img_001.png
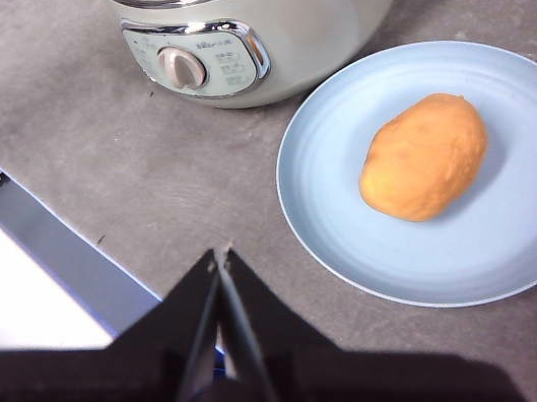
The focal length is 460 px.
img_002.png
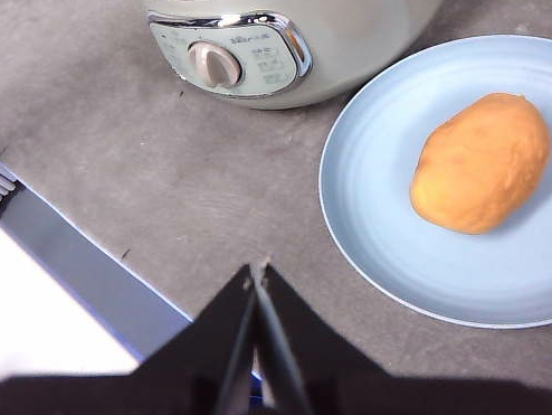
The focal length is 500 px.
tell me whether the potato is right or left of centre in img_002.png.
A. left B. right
B
